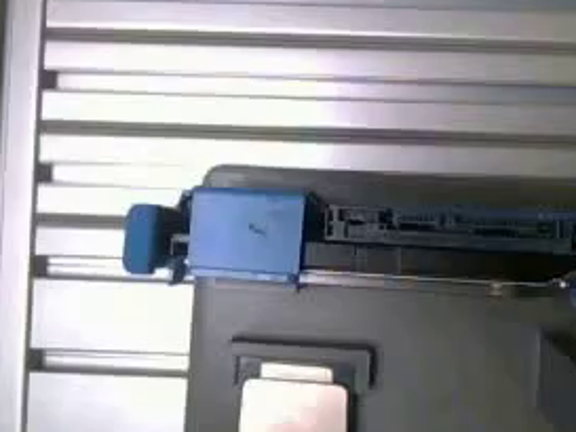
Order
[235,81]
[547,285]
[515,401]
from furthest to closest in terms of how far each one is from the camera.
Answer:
[235,81]
[515,401]
[547,285]

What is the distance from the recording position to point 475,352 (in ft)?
1.092

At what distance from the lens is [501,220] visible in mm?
193

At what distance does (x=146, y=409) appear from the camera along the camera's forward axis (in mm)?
361

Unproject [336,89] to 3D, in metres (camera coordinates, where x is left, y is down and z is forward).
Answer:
(-0.021, -0.054, 0.348)

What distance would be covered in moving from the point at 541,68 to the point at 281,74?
0.358ft

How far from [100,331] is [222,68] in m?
0.122

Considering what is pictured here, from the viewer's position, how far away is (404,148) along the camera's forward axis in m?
0.344

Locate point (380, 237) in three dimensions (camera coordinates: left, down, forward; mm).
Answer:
(-22, 5, 193)

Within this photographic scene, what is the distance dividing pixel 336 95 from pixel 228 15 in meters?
0.057

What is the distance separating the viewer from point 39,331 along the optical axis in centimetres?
36.7

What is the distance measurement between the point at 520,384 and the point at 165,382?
147mm

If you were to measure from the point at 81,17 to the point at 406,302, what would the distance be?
7.23 inches

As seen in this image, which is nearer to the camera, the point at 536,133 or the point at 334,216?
the point at 334,216

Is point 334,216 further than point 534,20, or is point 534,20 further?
point 534,20

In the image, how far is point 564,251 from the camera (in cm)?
18.8

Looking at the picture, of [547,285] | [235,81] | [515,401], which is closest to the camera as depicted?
[547,285]

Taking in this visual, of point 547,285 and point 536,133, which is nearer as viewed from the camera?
point 547,285

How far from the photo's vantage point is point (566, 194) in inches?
13.20

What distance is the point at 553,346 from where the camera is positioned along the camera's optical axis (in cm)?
30.4

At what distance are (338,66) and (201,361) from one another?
0.441 feet

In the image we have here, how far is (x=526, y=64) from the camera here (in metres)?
0.337

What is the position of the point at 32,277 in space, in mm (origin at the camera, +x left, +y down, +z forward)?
(107, 25, 369)
